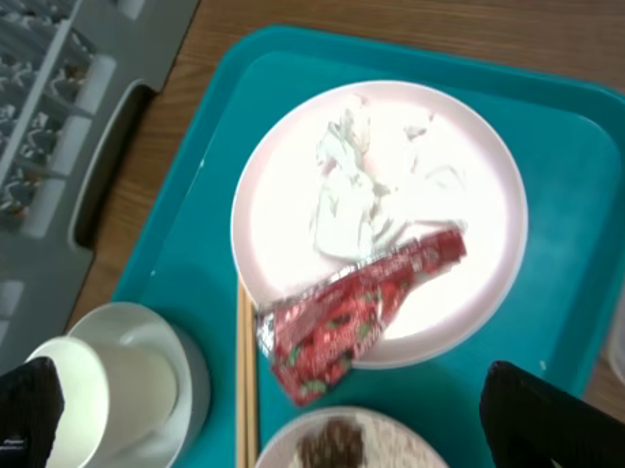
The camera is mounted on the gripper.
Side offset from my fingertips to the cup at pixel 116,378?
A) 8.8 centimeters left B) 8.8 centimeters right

A

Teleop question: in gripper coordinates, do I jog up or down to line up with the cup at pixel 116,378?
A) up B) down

B

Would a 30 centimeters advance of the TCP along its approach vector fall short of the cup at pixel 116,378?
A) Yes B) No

B

